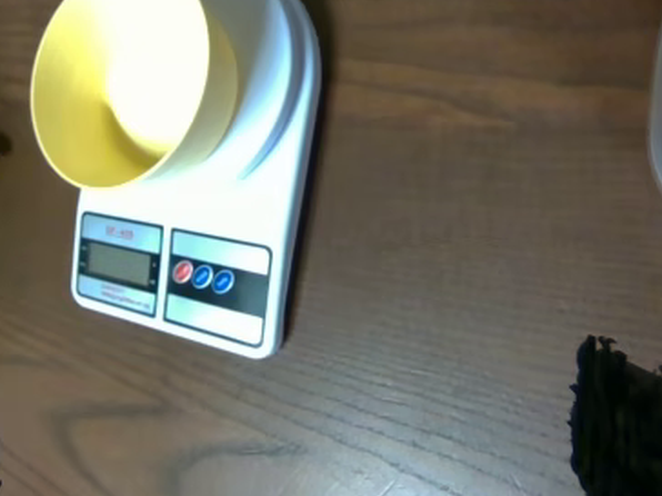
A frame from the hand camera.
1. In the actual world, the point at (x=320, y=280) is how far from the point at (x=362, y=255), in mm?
Approx. 27 millimeters.
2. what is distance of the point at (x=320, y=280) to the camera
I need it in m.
Approx. 0.322 meters.
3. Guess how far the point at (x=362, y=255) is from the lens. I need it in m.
Approx. 0.314 meters.
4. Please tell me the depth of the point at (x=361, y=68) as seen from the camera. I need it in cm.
Approx. 31.9 centimeters.
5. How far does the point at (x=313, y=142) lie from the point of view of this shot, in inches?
Approx. 12.9 inches.
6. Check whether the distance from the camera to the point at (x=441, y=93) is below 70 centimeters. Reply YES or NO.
YES.
